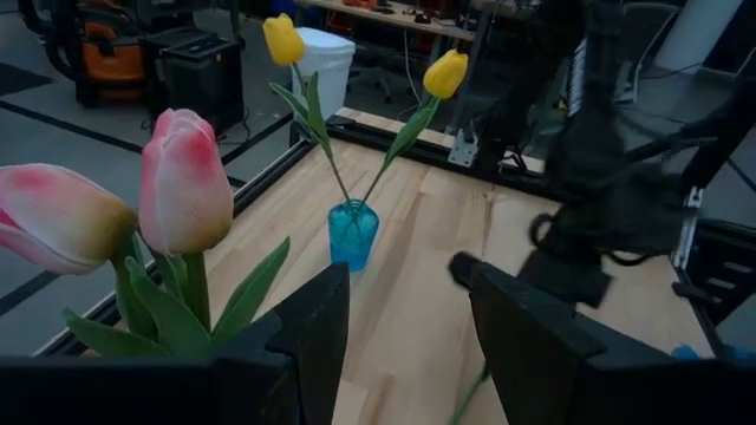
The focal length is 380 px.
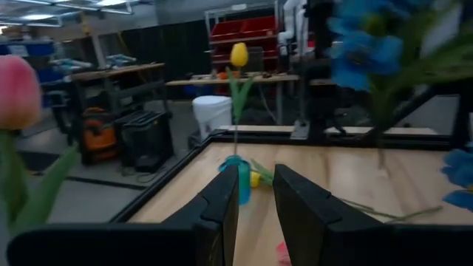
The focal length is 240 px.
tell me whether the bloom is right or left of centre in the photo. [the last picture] Left
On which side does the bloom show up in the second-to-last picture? Left
